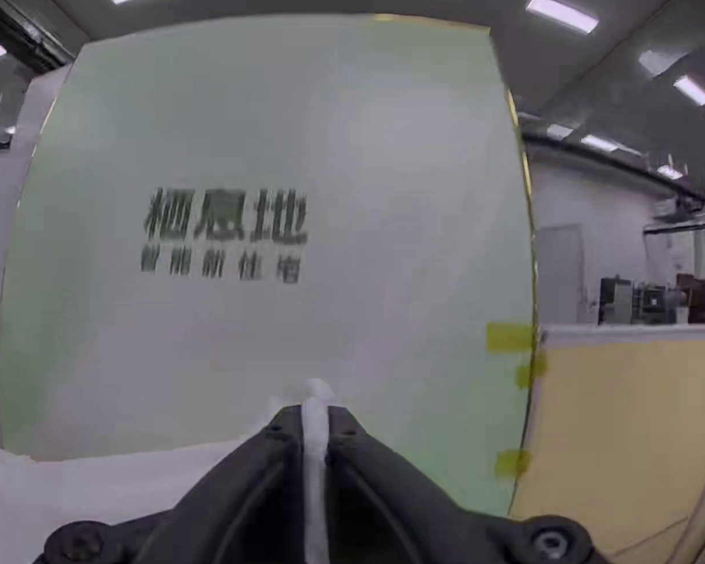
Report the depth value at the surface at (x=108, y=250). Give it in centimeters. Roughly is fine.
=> approx. 51 cm
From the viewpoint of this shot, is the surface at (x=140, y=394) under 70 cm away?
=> yes
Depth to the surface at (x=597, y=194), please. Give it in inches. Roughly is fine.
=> approx. 186 in
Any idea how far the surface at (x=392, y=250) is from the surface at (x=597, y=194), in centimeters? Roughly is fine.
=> approx. 622 cm
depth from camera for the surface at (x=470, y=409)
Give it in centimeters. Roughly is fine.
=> approx. 52 cm
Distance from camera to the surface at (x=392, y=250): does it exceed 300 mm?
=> yes
